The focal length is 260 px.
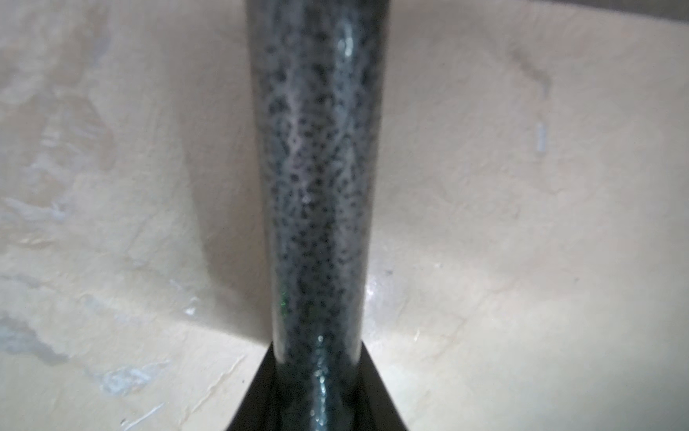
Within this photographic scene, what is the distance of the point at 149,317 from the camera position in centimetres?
8.4

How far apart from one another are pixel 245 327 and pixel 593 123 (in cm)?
12.7

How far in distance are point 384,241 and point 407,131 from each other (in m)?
0.03

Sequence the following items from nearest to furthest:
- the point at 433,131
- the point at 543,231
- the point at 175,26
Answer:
the point at 175,26
the point at 433,131
the point at 543,231

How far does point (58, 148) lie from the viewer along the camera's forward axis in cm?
6.0

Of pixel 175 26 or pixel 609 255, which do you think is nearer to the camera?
pixel 175 26

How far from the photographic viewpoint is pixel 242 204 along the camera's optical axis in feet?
0.24

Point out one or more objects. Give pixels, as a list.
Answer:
- shaft (316, 179)

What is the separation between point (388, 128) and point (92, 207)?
8.5cm

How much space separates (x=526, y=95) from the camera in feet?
0.26

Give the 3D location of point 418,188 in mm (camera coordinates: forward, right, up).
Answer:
(83, 22, 8)

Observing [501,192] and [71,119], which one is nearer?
[71,119]

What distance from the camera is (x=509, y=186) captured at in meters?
0.09

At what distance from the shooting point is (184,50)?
0.06 m

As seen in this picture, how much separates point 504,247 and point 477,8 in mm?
70

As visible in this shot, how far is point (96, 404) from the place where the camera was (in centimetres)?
9.4

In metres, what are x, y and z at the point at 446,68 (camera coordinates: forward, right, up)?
(0.071, 0.027, 0.037)

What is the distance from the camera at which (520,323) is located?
115 mm
